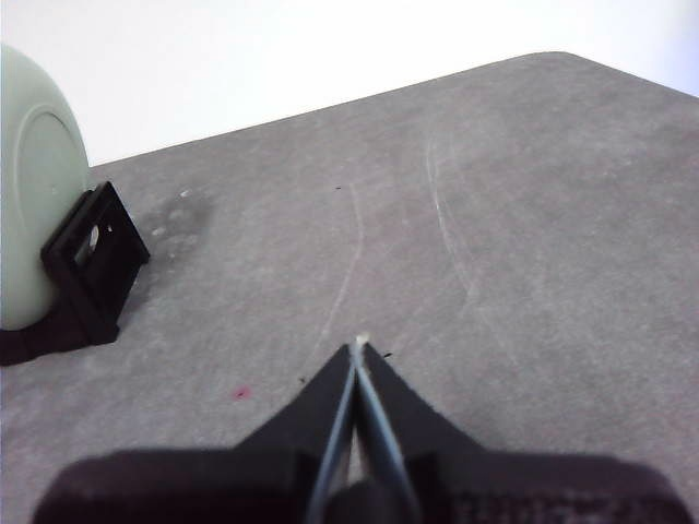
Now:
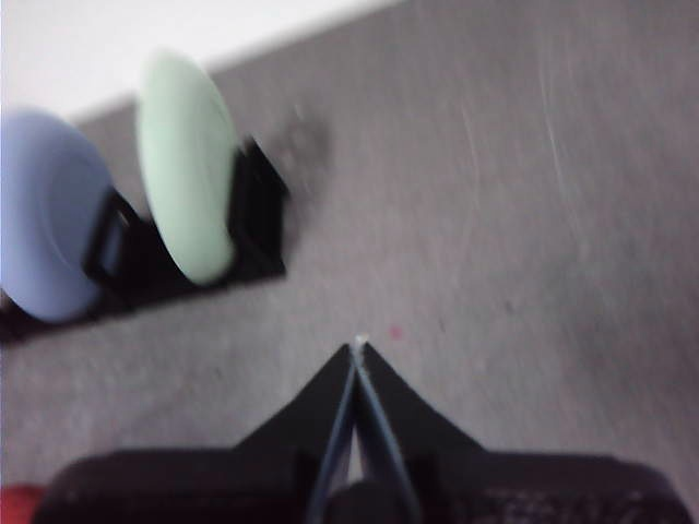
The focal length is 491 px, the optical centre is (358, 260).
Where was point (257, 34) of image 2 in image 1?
[158, 137]
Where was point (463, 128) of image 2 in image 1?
[350, 200]
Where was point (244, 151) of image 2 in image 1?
[94, 188]
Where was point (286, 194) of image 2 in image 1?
[145, 258]
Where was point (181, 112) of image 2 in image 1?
[1, 95]
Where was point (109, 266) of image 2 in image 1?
out of view
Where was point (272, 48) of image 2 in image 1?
[172, 151]
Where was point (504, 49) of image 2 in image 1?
[393, 146]
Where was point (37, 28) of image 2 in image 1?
out of view
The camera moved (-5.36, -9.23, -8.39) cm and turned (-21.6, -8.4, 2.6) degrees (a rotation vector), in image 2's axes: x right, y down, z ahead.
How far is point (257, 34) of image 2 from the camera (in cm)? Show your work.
In image 1: (158, 137)
Lens distortion: small
Corrected for the turn = (158, 137) rotated by (21.6, 8.4, -2.6) degrees = (200, -69)
Shift in y = -69 − 34 = -103 px
Pixels from centre = -69 − 260 = -329 px
Depth = (focal length × move down − pixels from centre × move ahead) ÷ shift = (491 × (-9.23) − (-329) × (-8.39)) ÷ (-103) = (-4531.93 − 2760.31) ÷ (-103) = -7292.24 ÷ (-103) = 70.8 cm
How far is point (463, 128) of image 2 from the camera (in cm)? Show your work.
In image 1: (350, 200)
Lens distortion: small
Corrected for the turn = (350, 200) rotated by (21.6, 8.4, -2.6) degrees = (419, -10)
Shift in y = -10 − 128 = -138 px
Pixels from centre = -10 − 260 = -270 px
Depth = (focal length × move down − pixels from centre × move ahead) ÷ shift = (491 × (-9.23) − (-270) × (-8.39)) ÷ (-138) = (-4531.93 − 2265.3) ÷ (-138) = -6797.23 ÷ (-138) = 49.3 cm
